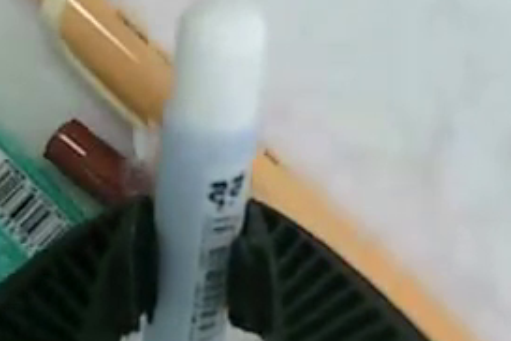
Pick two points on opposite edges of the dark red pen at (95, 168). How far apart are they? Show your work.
Real span ≈ 1.0 cm
Edge pixels: (82, 188), (112, 146)
Apparent span = √((112 − 82)² + (188 − 146)²) = 52 px
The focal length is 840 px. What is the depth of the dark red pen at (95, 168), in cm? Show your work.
Depth = focal length × real span / apparent span = 840 × 1.0 / 52 = 16.2 cm
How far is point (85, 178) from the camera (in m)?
0.168
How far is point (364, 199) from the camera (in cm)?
17.0
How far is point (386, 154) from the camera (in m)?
0.168
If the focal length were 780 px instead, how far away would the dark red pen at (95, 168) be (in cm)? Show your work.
Depth = focal length × real span / apparent span = 780 × 1.0 / 52 = 15.0 cm
